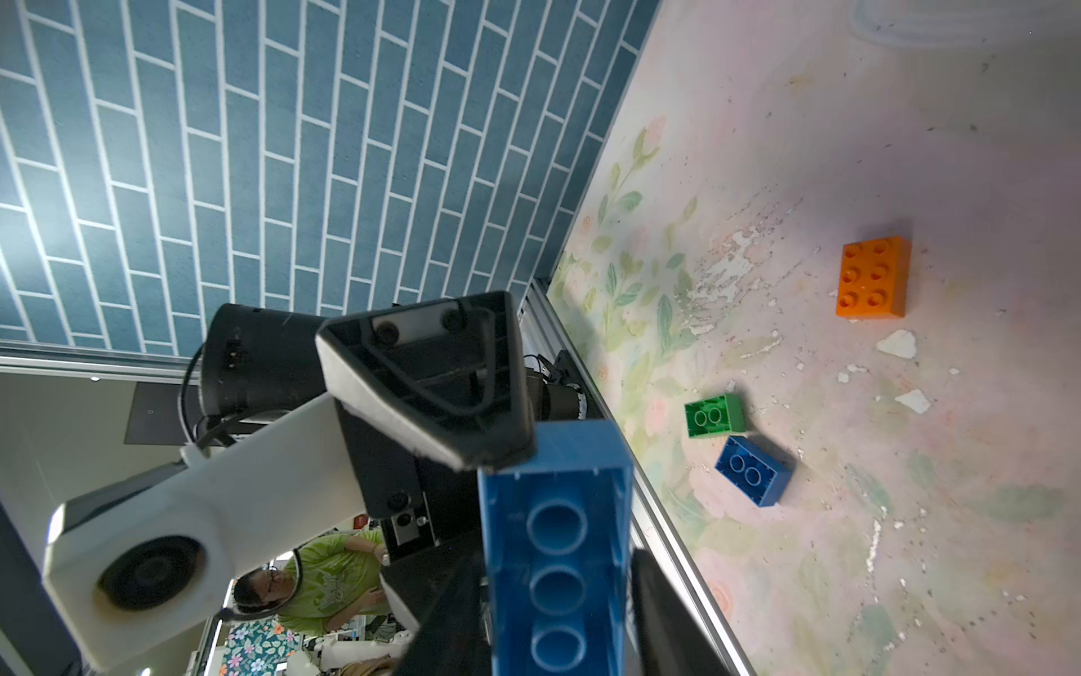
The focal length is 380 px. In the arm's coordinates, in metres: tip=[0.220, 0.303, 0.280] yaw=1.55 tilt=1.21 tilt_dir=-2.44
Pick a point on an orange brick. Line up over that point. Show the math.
Orange brick: at (874, 277)
Spot straight below the gripper: (948, 522)
Offset right in the image ≈ 0.003 m
Offset up in the image ≈ 0.142 m
Image right, in the arm's axes = (cos(yaw), sin(yaw)) = (cos(1.55), sin(1.55)) = (0.021, 1.000)
Image up, in the arm's axes = (-sin(yaw), cos(yaw)) = (-1.000, 0.021)
Move = offset right * image right + offset up * image up = 0.003 * (0.021, 1.000) + 0.142 * (-1.000, 0.021) = (-0.142, 0.006) m
Goal = tip + move = (0.220, 0.303) + (-0.142, 0.006) = (0.078, 0.309) m
Length of the move = sqrt((-0.142)^2 + 0.006^2) = 0.142 m
Lined up already (within 0.02 m)? 0.142 >= 0.02, so no
